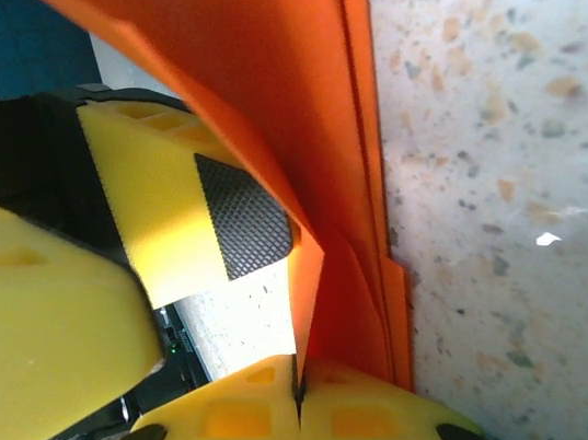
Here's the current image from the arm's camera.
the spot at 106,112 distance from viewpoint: 0.101 metres
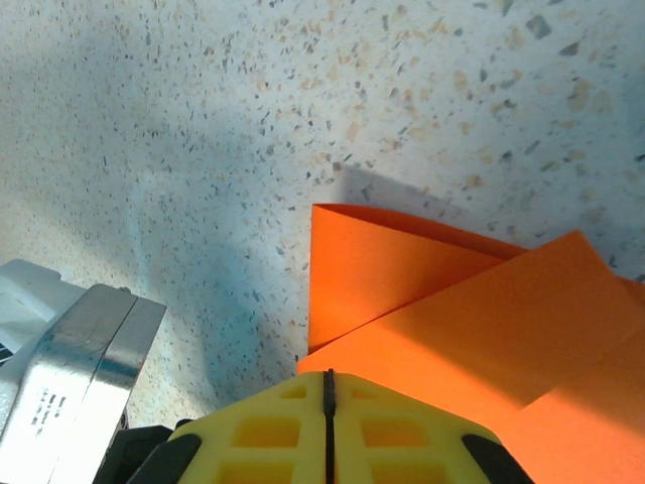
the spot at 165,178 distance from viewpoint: 0.183 metres
